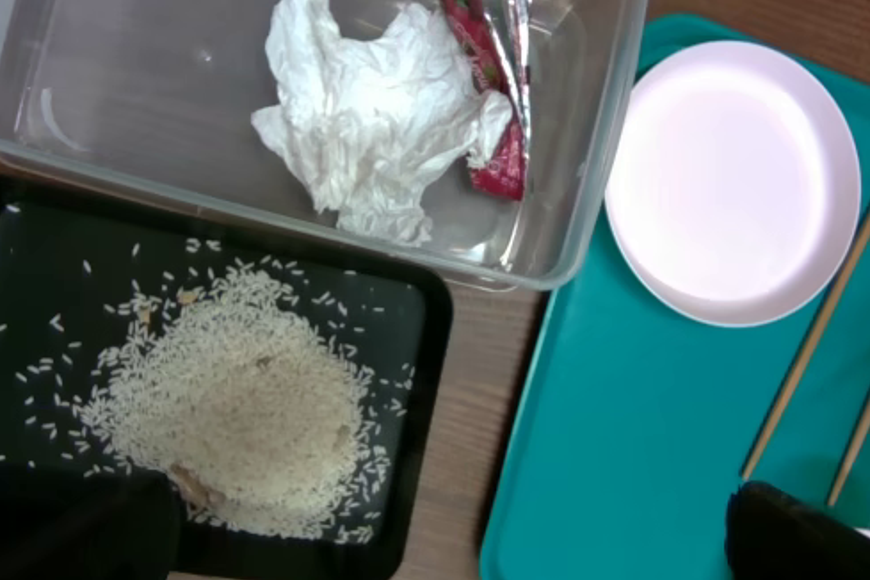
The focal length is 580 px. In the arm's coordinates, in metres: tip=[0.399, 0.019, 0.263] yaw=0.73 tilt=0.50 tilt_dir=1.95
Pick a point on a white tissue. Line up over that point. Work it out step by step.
White tissue: at (379, 114)
Where the gripper would land: (372, 358)
Gap right in the picture ≈ 0.000 m
Gap up in the picture ≈ 0.141 m
Picture right, in the arm's axes = (cos(yaw), sin(yaw)) = (cos(0.73), sin(0.73)) = (0.745, 0.667)
Picture up, in the arm's axes = (-sin(yaw), cos(yaw)) = (-0.667, 0.745)
Move = gap right × picture right + gap up × picture up = 0.000 × (0.745, 0.667) + 0.141 × (-0.667, 0.745) = (-0.094, 0.105) m
New position = tip + move = (0.399, 0.019) + (-0.094, 0.105) = (0.305, 0.124) m
Distance to move = √((-0.094)² + 0.105²) = 0.141 m
Already lined up (within 0.02 m)? 0.141 ≥ 0.02, so no
